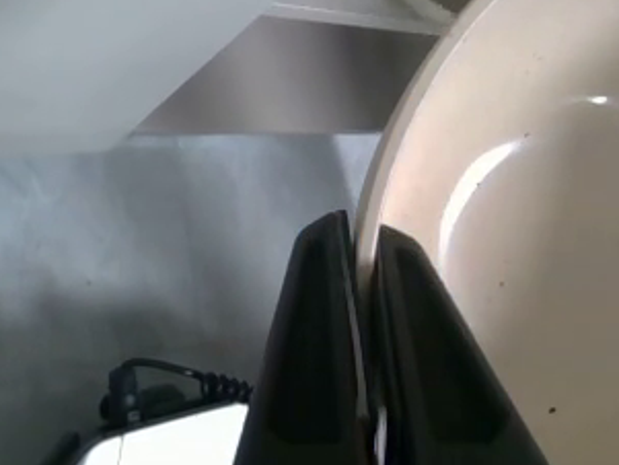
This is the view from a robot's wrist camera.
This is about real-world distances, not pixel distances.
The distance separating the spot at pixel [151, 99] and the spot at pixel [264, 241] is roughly 37 cm.
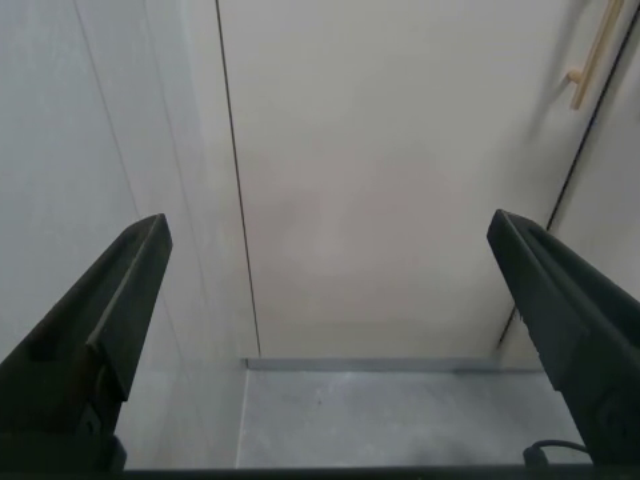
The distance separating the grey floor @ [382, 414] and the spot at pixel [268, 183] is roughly 48 cm.
